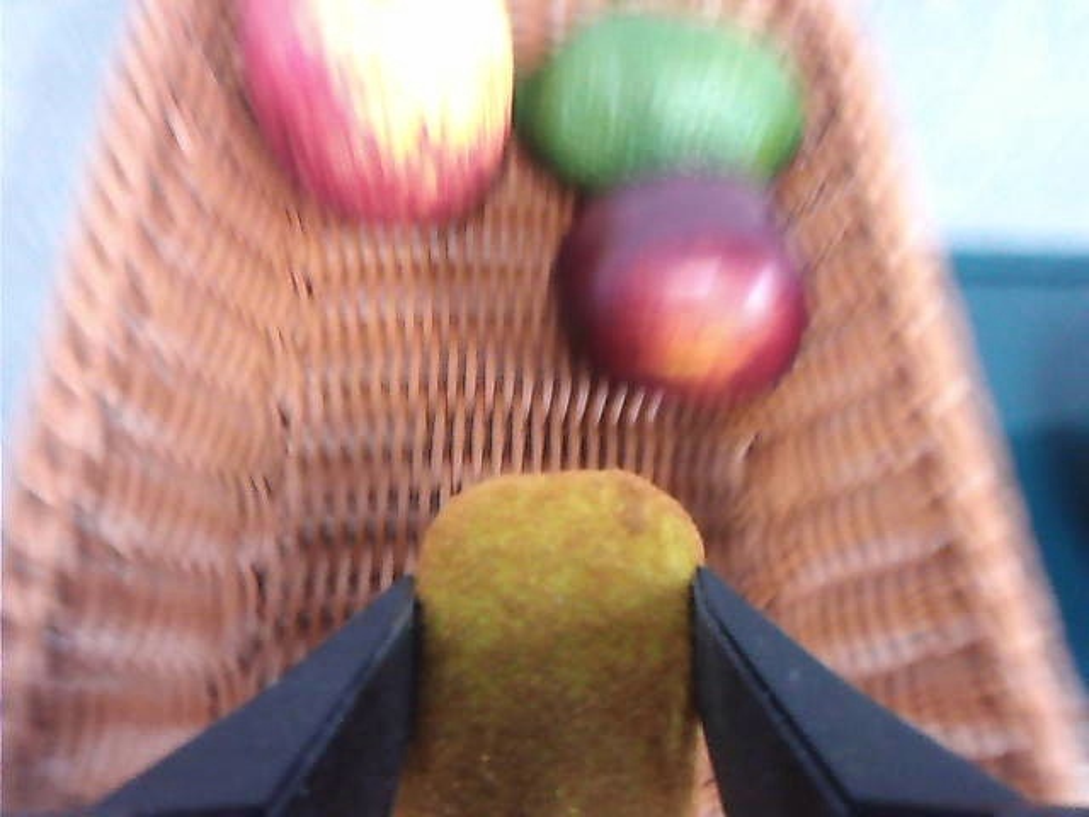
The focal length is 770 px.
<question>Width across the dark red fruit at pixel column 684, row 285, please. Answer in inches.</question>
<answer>~2.3 inches.</answer>
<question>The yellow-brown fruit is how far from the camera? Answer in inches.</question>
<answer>~4.0 inches.</answer>
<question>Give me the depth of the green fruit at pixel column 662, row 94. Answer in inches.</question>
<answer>~7.9 inches.</answer>
